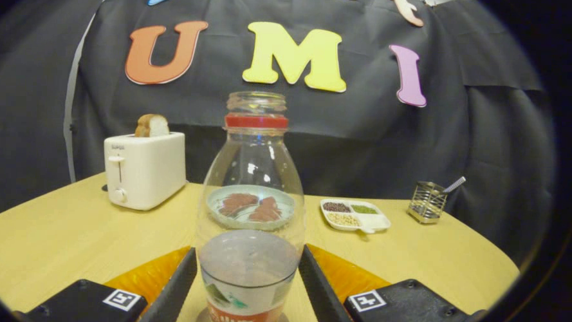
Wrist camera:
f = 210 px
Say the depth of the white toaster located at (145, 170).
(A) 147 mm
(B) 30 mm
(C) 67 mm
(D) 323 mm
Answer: (D)
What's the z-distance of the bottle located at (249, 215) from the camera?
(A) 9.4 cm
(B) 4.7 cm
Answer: (A)
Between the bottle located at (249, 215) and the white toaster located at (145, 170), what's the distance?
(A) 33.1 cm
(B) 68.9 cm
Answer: (A)
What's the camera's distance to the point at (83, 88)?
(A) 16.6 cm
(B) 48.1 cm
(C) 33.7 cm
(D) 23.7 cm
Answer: (B)
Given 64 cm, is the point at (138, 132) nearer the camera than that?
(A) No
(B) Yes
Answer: (B)
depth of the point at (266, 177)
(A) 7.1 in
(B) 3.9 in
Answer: (B)
